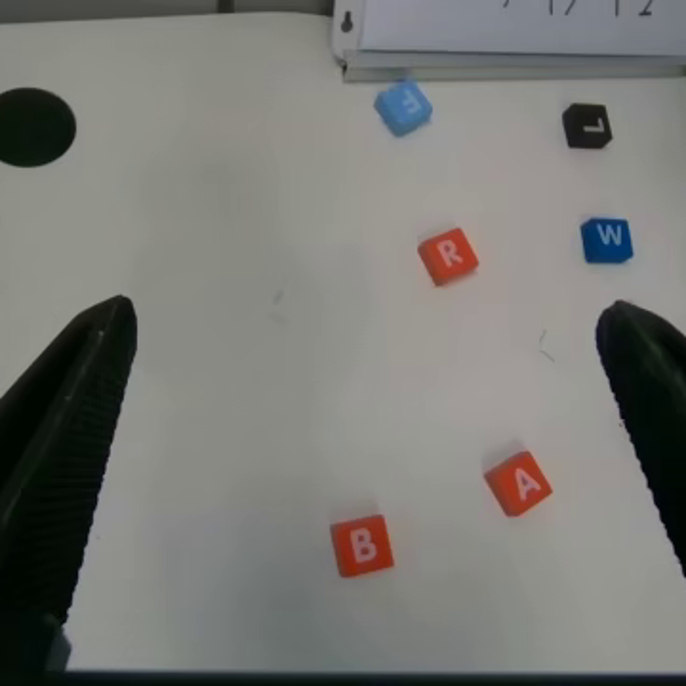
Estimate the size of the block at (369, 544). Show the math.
Real size ≈ 3.1 cm
Edge pixels: (336, 551), (389, 541)
Size in pixels = sqrt((389 - 336)^2 + (551 - 541)^2) = 54 px
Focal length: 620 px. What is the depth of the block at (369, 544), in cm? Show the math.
Distance from the camera = focal length * real size / size in pixels = 620 * 3.1 / 54 = 35.6 cm
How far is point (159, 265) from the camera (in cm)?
38.5
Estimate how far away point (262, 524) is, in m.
0.355
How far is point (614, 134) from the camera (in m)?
0.486
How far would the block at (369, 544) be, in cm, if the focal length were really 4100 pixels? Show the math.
Distance from the camera = focal length * real size / size in pixels = 4100 * 3.1 / 54 = 235.4 cm
